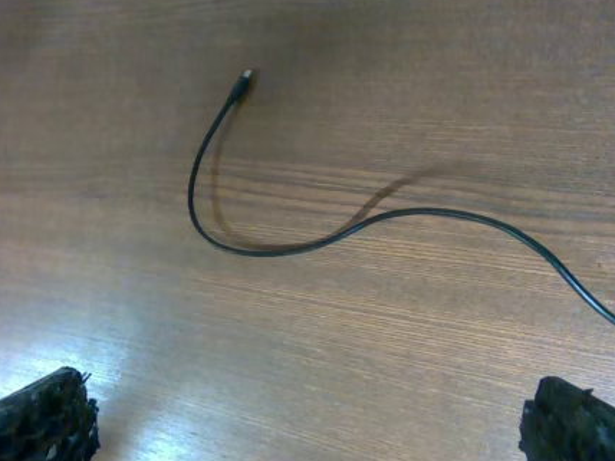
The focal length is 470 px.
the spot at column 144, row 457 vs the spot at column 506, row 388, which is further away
the spot at column 144, row 457

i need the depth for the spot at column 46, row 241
about 46.6 centimeters

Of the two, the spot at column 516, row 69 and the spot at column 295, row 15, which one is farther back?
the spot at column 295, row 15

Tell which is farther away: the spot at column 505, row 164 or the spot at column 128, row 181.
the spot at column 128, row 181

